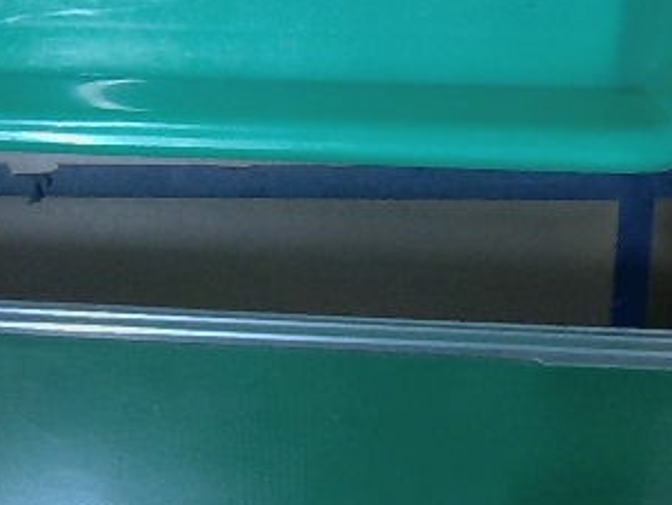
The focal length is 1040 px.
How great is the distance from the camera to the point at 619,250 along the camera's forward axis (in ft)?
0.99

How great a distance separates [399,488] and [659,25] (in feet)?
0.47

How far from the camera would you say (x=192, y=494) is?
259 mm

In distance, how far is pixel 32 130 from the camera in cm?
29.5

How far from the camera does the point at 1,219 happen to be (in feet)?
1.08

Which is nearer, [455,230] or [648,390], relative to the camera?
[648,390]

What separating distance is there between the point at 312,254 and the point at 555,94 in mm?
85

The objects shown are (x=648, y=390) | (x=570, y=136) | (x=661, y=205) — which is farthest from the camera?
(x=661, y=205)

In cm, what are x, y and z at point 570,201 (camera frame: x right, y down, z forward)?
(6.9, -1.5, 30.2)

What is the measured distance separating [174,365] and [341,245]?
80 mm

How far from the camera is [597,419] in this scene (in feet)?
0.79

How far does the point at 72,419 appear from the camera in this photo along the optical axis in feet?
0.85

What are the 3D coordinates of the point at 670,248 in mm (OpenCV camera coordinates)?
(98, -1, 299)

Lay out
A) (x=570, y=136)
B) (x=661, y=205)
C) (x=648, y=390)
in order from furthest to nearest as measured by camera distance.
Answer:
(x=661, y=205) > (x=570, y=136) > (x=648, y=390)

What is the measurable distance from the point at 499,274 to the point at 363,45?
77mm

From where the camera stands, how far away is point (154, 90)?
12.03 inches

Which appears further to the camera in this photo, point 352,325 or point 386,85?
point 386,85

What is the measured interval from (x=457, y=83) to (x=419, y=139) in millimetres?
28

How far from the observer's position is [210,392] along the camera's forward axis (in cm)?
25.3

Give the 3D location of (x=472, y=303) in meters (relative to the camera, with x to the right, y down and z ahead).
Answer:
(0.041, 0.015, 0.311)

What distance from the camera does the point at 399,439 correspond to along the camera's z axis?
0.814 ft

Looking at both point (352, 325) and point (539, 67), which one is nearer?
point (352, 325)

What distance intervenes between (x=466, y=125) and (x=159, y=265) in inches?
4.20
